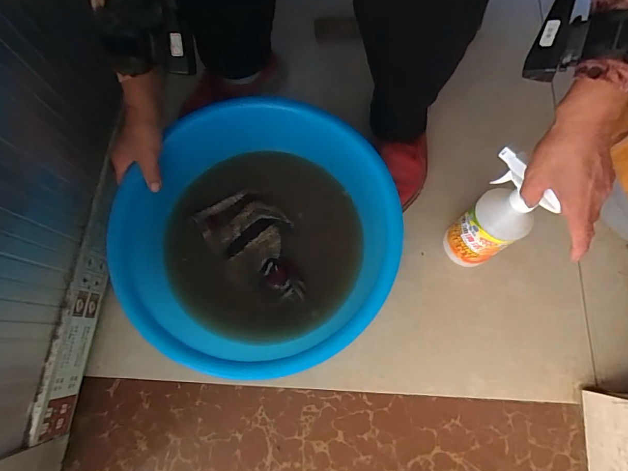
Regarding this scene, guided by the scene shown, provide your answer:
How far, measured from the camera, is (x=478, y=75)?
712 millimetres

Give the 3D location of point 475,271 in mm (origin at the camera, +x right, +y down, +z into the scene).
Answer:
(258, 58, 599)

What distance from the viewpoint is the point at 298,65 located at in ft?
2.413

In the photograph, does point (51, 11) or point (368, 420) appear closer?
point (51, 11)

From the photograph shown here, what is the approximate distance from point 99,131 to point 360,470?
602 mm

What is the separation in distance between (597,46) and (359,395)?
1.603 ft

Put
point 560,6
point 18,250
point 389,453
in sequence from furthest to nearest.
point 389,453, point 18,250, point 560,6

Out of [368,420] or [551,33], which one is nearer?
[551,33]

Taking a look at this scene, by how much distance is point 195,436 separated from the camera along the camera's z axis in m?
0.536

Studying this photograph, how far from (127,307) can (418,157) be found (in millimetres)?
463

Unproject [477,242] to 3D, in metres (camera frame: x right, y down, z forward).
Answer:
(0.223, 0.010, 0.511)

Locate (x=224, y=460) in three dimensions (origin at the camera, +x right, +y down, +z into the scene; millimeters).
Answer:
(-126, 315, 526)

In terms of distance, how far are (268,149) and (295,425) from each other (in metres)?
0.418

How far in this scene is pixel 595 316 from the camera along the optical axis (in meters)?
0.577

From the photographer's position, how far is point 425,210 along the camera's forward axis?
0.617m

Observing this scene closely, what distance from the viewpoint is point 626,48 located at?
31.2cm

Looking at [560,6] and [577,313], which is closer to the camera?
[560,6]

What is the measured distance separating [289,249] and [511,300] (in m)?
0.354

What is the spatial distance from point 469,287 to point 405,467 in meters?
0.277

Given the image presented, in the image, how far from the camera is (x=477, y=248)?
0.521 metres

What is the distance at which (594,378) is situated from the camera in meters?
0.554

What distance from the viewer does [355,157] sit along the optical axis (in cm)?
53.7

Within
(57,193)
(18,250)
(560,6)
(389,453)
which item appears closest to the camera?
(560,6)
